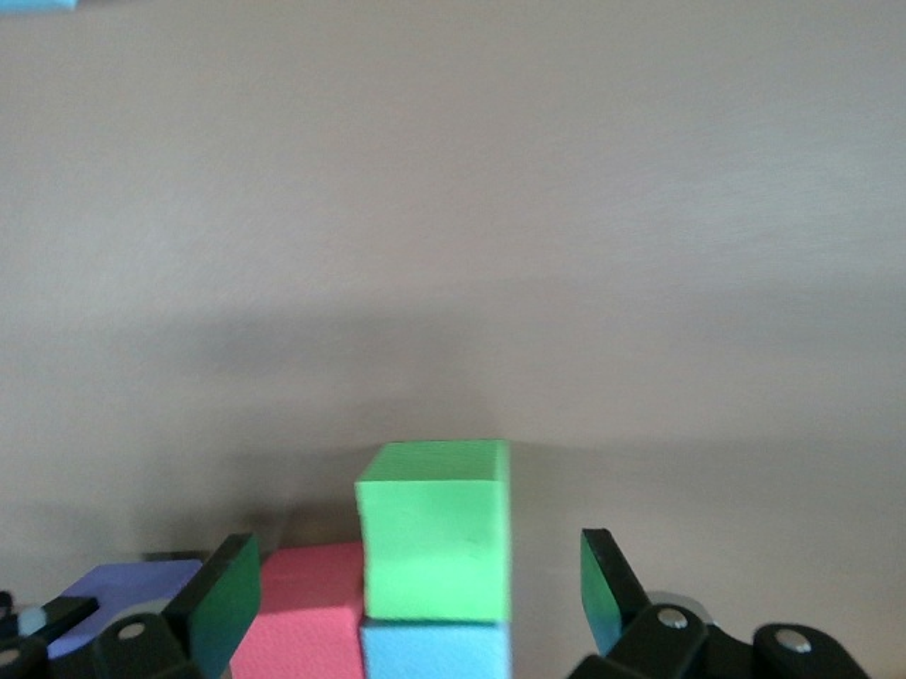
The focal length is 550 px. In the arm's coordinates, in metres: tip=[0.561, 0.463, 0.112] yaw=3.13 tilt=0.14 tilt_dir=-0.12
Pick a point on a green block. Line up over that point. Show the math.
Green block: at (435, 526)
Spot straight below the gripper: (449, 471)
Gap right in the picture ≈ -0.005 m
Gap up in the picture ≈ -0.021 m
Picture right, in the arm's axes = (cos(yaw), sin(yaw)) = (cos(3.13), sin(3.13)) = (-1.000, 0.012)
Picture up, in the arm's axes = (-sin(yaw), cos(yaw)) = (-0.012, -1.000)
Move = gap right * picture right + gap up * picture up = -0.005 * (-1.000, 0.012) + (-0.021) * (-0.012, -1.000) = (0.005, 0.021) m
Target = tip + move = (0.561, 0.463) + (0.005, 0.021) = (0.566, 0.484) m
Distance to move = sqrt(0.005^2 + 0.021^2) = 0.022 m
Lined up before moving (within 0.02 m)? 0.022 >= 0.02, so no
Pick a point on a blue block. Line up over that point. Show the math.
Blue block: at (432, 651)
Spot straight below the gripper: (449, 471)
Gap right in the picture ≈ -0.007 m
Gap up in the picture ≈ -0.075 m
Picture right, in the arm's axes = (cos(yaw), sin(yaw)) = (cos(3.13), sin(3.13)) = (-1.000, 0.012)
Picture up, in the arm's axes = (-sin(yaw), cos(yaw)) = (-0.012, -1.000)
Move = gap right * picture right + gap up * picture up = -0.007 * (-1.000, 0.012) + (-0.075) * (-0.012, -1.000) = (0.008, 0.075) m
Target = tip + move = (0.561, 0.463) + (0.008, 0.075) = (0.569, 0.538) m
Distance to move = sqrt(0.008^2 + 0.075^2) = 0.075 m
Lined up before moving (within 0.02 m)? 0.075 >= 0.02, so no
